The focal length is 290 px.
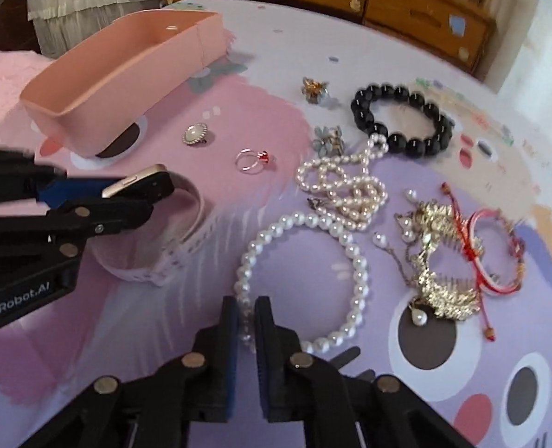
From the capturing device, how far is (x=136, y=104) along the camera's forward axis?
188mm

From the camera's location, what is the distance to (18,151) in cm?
10.4

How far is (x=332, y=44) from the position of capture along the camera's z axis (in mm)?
277

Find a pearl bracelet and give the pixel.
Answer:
(304, 278)

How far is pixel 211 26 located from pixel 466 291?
28.9 cm

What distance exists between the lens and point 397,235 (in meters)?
0.16

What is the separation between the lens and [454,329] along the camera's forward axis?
13.0 cm

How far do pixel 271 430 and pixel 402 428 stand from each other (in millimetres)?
80

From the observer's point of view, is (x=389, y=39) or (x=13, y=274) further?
(x=389, y=39)

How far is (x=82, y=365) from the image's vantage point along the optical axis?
108 millimetres

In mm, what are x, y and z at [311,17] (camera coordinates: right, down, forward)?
(59, -292, 324)

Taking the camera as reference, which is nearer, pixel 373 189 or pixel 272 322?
pixel 272 322

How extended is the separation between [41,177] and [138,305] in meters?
0.08

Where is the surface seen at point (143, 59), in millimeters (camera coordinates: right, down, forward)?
(-95, -124, 169)

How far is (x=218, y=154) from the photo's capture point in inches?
7.07

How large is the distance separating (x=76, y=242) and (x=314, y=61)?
0.26m

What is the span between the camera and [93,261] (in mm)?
138

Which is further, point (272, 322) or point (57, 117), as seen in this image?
point (57, 117)
